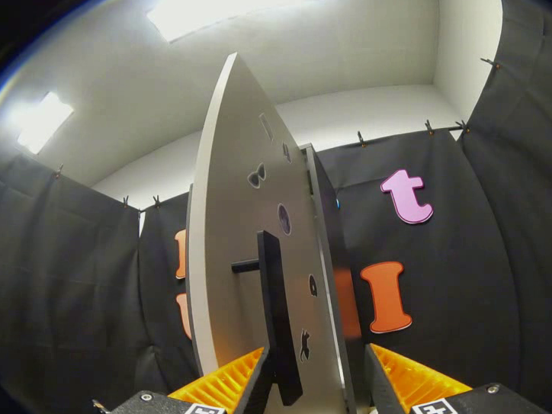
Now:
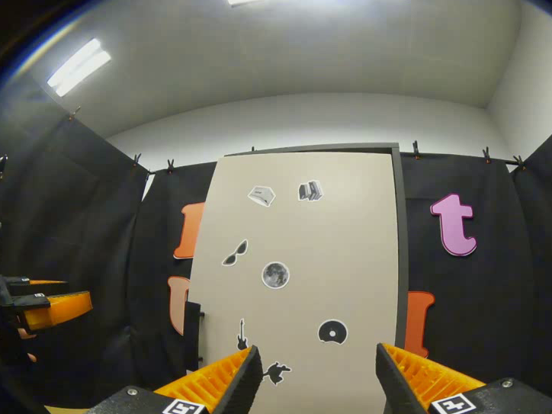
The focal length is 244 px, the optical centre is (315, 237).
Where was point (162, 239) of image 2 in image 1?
[163, 265]
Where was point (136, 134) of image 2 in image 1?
[119, 178]
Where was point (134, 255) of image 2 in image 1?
[139, 282]
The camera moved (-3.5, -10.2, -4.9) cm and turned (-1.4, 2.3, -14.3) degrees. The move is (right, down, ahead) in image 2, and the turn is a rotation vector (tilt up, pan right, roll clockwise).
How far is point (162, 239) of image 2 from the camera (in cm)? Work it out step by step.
Match in image 1: (163, 265)
Lens distortion: too large to triangulate
Depth by eye ~ 108.7 cm
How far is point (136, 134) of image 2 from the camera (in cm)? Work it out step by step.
Match in image 1: (119, 178)
Lens distortion: too large to triangulate
Depth by eye ~ 187.8 cm
